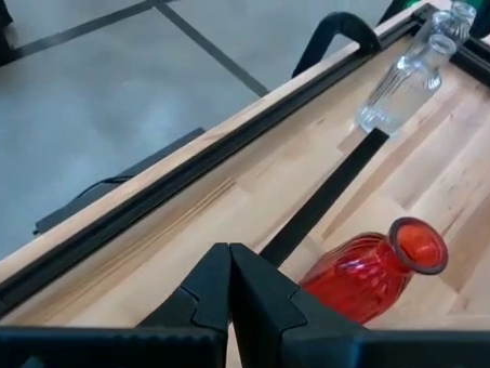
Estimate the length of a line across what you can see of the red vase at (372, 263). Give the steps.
True span ~ 4.8 cm
Edges: (354, 237), (397, 299)
Span in pixels = sqrt((397 - 354)**2 + (299 - 237)**2) = 75 px
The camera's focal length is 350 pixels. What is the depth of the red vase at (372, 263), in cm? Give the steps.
Distance from the camera = focal length * true span / span in pixels = 350 * 4.8 / 75 = 22.4 cm
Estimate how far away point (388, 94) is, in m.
0.428
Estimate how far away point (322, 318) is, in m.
0.061
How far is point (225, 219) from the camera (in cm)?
37.0
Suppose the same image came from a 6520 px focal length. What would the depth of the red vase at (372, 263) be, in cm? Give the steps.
Distance from the camera = focal length * true span / span in pixels = 6520 * 4.8 / 75 = 417.3 cm
